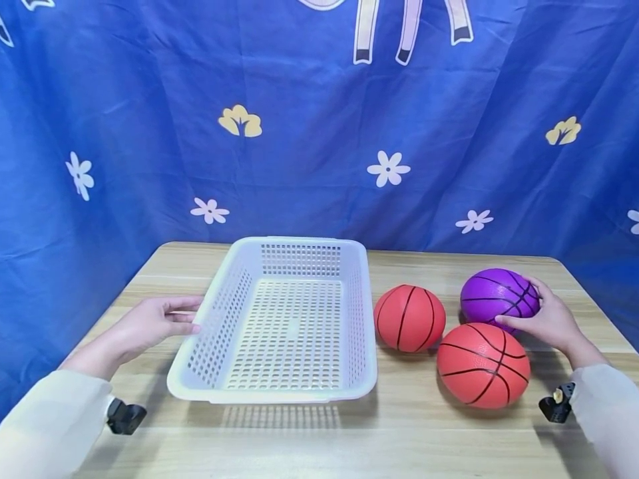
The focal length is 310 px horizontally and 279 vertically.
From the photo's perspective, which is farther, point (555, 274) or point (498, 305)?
point (555, 274)

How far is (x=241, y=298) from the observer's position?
0.611 m

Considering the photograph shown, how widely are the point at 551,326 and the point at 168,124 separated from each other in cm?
73.1

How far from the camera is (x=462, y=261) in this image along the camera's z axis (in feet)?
2.525

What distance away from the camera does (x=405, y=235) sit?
0.750 meters

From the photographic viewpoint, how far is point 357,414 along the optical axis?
1.514 ft

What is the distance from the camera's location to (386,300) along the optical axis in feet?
1.710

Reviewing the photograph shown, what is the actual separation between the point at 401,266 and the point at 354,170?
28.1cm

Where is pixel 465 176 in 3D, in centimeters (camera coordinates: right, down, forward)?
(30.0, -14.5, 61.8)

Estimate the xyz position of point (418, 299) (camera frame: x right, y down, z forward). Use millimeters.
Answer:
(162, 109, 498)

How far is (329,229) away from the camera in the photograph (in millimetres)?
737

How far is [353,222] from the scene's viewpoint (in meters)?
0.718

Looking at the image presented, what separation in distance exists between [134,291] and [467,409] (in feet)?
2.143

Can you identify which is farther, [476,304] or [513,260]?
[513,260]

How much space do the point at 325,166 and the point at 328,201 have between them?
0.090 meters

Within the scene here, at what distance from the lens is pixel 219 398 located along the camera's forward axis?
15.66 inches

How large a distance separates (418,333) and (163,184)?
592 millimetres

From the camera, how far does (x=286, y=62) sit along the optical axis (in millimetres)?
485

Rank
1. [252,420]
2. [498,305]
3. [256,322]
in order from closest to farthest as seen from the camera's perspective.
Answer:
1. [252,420]
2. [498,305]
3. [256,322]

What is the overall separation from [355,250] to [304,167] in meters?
0.210

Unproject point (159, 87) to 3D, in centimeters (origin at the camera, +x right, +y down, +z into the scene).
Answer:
(-25.7, -27.2, 54.2)

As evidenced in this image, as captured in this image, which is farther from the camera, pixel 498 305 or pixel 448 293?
pixel 448 293

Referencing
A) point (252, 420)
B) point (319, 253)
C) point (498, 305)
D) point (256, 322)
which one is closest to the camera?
point (252, 420)
